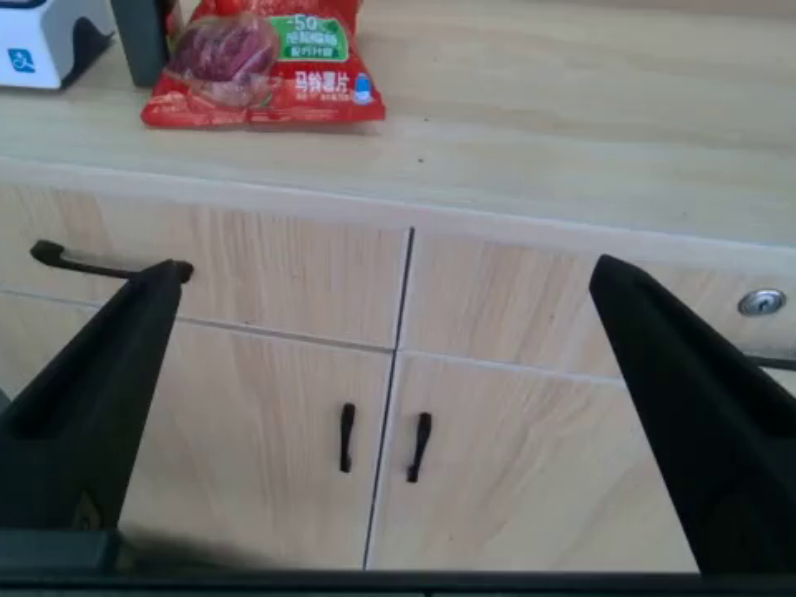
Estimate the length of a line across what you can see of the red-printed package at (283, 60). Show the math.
Actual span ≈ 13.9 cm
Opposite edges: (168, 64), (360, 58)
Span in the image = √((360 - 168)² + (64 - 58)²) = 192 px
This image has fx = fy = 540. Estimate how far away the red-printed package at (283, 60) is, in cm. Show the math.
Distance = focal length · actual span / span in the image = 540 · 13.9 / 192 = 39.1 cm
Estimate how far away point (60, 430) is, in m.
0.078
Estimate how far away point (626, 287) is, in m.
0.109
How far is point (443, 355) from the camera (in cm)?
46.4
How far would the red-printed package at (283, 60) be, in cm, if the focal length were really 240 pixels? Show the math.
Distance = focal length · actual span / span in the image = 240 · 13.9 / 192 = 17.4 cm
